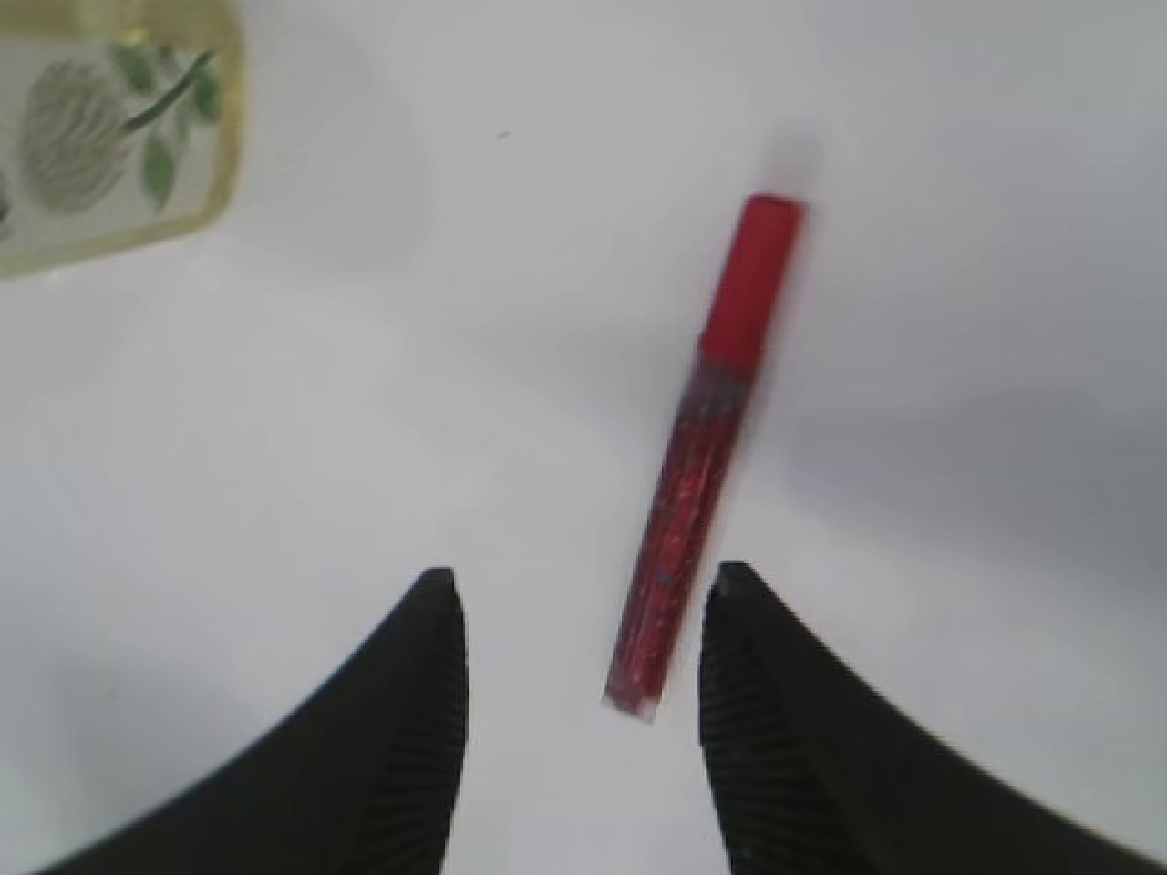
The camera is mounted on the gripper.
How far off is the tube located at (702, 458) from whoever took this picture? 7.5 inches
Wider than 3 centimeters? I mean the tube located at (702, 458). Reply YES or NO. NO
